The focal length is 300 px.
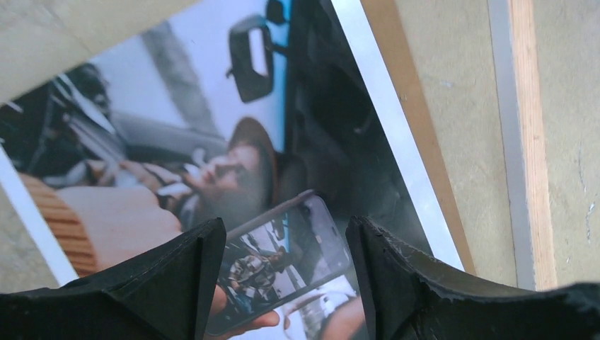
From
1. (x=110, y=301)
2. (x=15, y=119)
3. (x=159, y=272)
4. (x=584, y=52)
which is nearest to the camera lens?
(x=110, y=301)

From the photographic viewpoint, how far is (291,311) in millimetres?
240

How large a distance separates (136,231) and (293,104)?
0.15m

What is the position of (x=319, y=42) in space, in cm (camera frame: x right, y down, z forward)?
(1.0, -8.8, 20.4)

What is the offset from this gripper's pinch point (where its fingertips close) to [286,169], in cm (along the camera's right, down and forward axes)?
(-0.5, -2.8, 7.3)

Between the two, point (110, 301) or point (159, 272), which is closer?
point (110, 301)

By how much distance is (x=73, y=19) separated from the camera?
8.35 inches

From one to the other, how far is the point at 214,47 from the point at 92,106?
101mm

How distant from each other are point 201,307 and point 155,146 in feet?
0.48

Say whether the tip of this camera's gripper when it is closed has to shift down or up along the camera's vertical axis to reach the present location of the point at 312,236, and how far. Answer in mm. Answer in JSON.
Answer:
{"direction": "down", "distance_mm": 23}

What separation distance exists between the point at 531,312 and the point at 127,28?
0.26 meters

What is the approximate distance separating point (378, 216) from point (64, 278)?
25.7cm

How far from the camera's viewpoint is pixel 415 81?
207 mm

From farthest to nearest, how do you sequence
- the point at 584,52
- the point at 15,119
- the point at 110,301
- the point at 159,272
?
1. the point at 15,119
2. the point at 584,52
3. the point at 159,272
4. the point at 110,301

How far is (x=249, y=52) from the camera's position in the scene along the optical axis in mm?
208

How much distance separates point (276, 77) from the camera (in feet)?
0.69

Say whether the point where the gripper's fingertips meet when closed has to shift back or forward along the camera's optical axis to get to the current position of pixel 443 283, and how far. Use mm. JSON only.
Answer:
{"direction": "back", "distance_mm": 77}

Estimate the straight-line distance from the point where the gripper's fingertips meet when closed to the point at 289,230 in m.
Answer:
0.08

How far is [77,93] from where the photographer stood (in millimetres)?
218

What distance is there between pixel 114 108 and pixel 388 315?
225 millimetres

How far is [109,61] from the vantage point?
21.3 cm

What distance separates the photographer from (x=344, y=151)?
0.711 feet

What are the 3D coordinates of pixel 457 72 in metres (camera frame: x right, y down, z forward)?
(0.105, -0.069, 0.207)

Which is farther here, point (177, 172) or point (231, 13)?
point (177, 172)

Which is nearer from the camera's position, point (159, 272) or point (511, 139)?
point (159, 272)

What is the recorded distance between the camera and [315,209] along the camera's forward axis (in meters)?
0.23

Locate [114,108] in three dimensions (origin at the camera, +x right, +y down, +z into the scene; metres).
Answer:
(-0.138, -0.047, 0.219)
